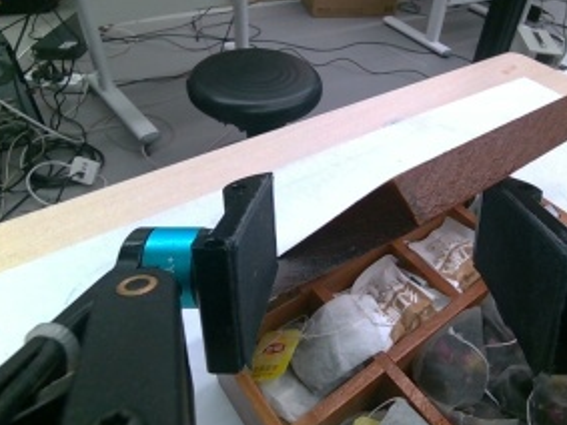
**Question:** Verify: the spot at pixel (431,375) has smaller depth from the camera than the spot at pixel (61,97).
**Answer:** yes

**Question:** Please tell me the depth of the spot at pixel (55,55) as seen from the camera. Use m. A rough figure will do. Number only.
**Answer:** 2.0

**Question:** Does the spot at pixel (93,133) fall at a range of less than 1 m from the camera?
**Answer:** no

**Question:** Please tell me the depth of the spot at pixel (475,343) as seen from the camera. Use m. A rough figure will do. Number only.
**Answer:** 0.2

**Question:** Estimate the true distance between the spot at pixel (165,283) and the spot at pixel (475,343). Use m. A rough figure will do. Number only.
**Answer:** 0.2

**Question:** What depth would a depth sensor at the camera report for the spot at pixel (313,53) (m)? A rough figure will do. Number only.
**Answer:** 2.2

